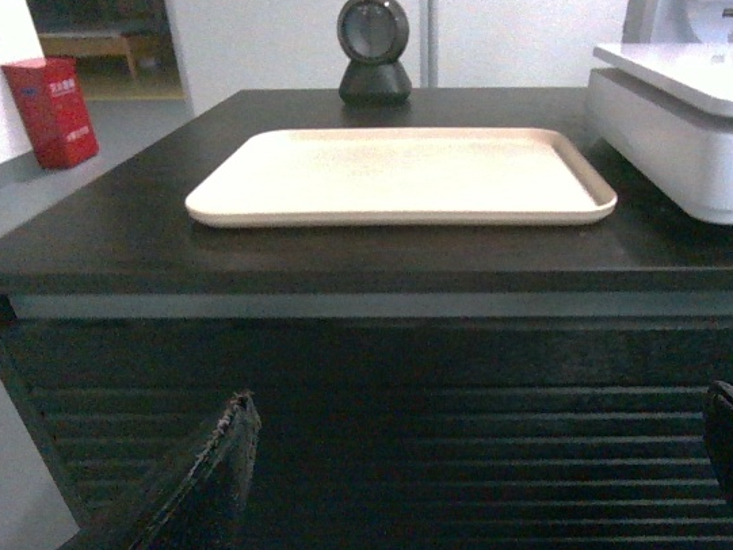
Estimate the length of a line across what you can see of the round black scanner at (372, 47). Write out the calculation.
Physical size ~ 8.6 cm
Edges: (341, 49), (405, 46)
Apparent size = sqrt((405 - 341)**2 + (49 - 46)**2) = 64 px
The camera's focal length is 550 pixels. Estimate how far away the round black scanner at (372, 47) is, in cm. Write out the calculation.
Depth = focal length * physical size / apparent size = 550 * 8.6 / 64 = 73.9 cm
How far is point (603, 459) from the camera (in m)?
0.39
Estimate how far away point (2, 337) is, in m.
0.34
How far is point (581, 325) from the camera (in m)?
0.34
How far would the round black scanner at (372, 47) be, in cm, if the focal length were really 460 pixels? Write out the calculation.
Depth = focal length * physical size / apparent size = 460 * 8.6 / 64 = 61.8 cm
